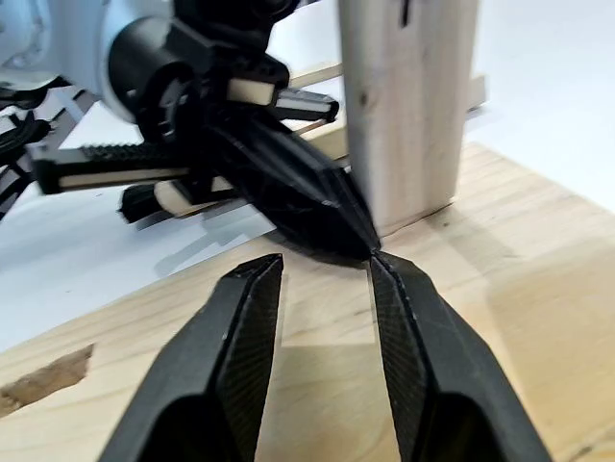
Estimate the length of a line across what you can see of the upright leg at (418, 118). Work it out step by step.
Actual size ~ 4.5 cm
Opposite edges: (347, 118), (465, 118)
Size in pixels = 465 - 347 = 118 px
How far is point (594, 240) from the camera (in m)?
0.097
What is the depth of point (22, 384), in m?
0.111
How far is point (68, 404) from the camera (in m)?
0.102
